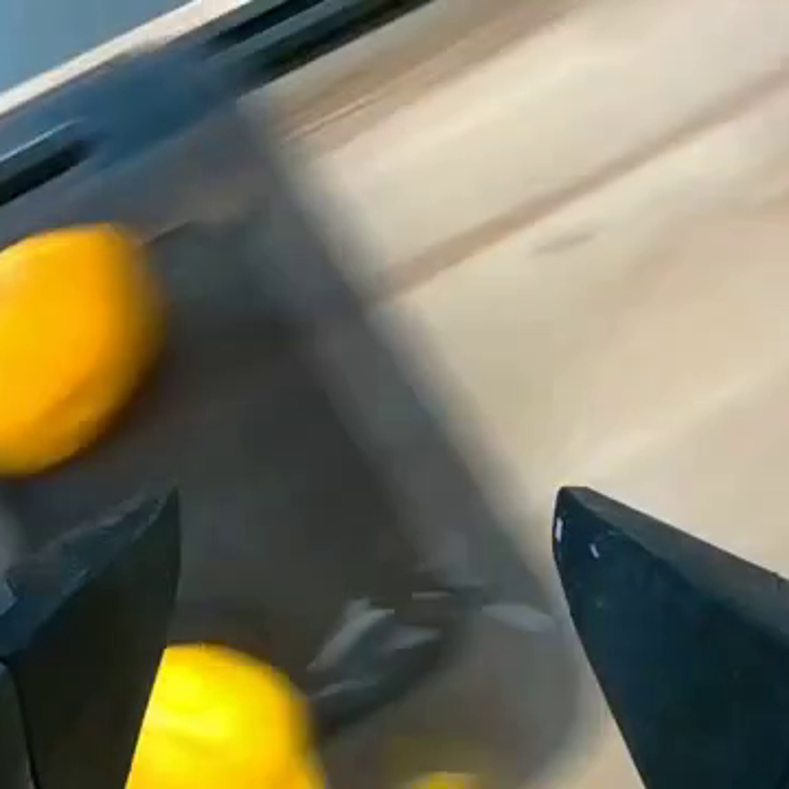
Prompt: In a Cartesian frame with y pointing up over the image, would subtracting the y of the yellow fruit at (231,713) from the y of the orange fruit at (33,347) give a negative or positive number?
Response: positive

Prompt: If the orange fruit at (33,347) and the yellow fruit at (231,713) were swept rightward together in the camera's view, which of the yellow fruit at (231,713) or the orange fruit at (33,347) would be at the back, liable to be bumped from behind?
Response: the orange fruit

Prompt: With x set to the yellow fruit at (231,713)'s center column, would img[:, x:] contain the orange fruit at (33,347)'s center?
Response: no

